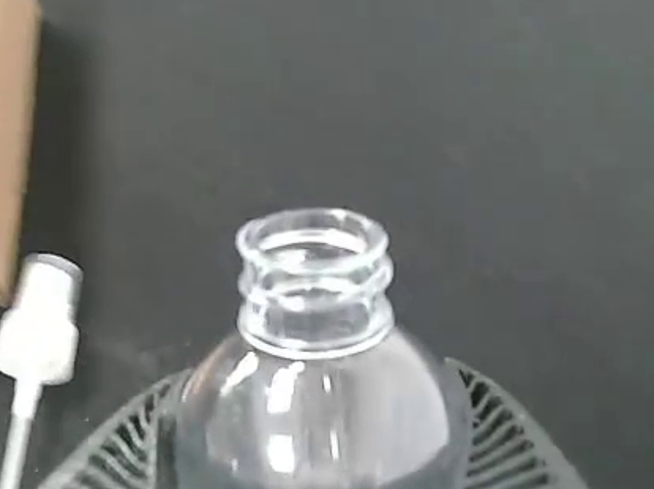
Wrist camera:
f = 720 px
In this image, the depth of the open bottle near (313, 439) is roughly 9.4 centimetres.
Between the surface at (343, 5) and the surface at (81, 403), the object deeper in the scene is the surface at (343, 5).
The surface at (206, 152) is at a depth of 29.8 centimetres.
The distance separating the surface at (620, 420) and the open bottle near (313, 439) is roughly 18.9 centimetres.
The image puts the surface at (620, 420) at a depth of 24.9 centimetres.
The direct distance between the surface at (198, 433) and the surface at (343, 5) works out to 28.4 centimetres.
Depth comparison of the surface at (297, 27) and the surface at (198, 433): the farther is the surface at (297, 27).
